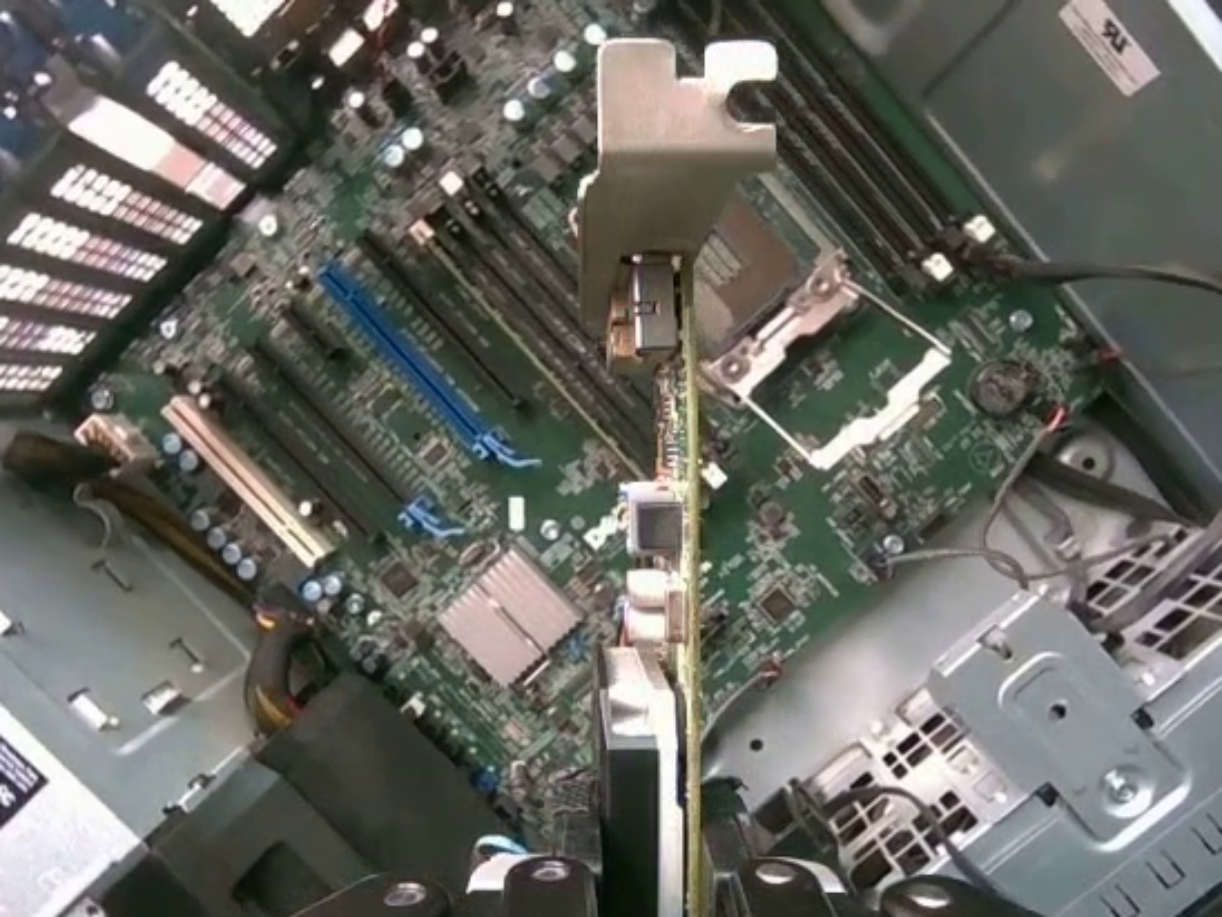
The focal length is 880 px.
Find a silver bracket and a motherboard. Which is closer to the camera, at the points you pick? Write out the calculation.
Silver bracket: at (1040, 697), depth ≈ 28.7 cm
Motherboard: at (382, 411), depth ≈ 35.7 cm
Depths: 28.7 < 35.7
Answer: silver bracket
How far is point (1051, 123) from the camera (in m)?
0.276
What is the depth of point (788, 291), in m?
0.344
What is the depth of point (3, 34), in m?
0.224
